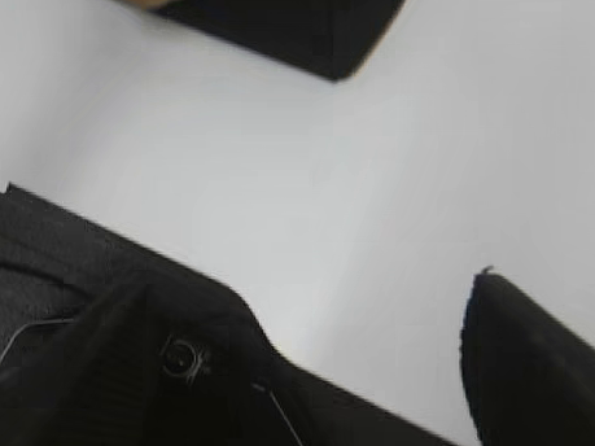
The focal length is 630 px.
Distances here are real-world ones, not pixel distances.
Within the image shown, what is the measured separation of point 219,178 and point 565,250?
210 mm

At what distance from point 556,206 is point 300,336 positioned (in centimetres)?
16.6

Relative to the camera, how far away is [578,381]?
8.2 cm

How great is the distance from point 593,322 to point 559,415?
295mm

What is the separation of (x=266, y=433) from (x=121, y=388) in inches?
39.09

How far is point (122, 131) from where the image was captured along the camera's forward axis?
1.377 ft

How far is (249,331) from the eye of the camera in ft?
3.563

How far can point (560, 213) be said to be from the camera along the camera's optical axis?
1.191 ft

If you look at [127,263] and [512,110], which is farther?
[127,263]

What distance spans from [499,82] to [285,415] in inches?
30.85

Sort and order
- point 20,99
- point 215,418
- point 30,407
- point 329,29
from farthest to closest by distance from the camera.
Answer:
point 215,418, point 20,99, point 329,29, point 30,407

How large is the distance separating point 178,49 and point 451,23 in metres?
0.181

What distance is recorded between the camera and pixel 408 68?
15.71 inches

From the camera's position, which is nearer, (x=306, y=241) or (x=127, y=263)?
(x=306, y=241)

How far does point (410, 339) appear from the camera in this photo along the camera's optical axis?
360 mm

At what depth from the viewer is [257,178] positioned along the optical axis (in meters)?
0.397

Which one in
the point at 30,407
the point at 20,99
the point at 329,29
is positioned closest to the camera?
the point at 30,407

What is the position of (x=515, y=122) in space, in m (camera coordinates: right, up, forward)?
(0.132, 0.061, 0.380)

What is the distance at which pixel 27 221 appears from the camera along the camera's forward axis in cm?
120.3

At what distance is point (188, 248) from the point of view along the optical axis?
15.51 inches

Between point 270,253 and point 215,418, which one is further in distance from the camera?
point 215,418

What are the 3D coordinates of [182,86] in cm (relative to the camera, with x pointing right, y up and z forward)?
(-7.6, 9.1, 42.1)

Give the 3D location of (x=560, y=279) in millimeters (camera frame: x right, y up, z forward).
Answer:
(147, -31, 355)
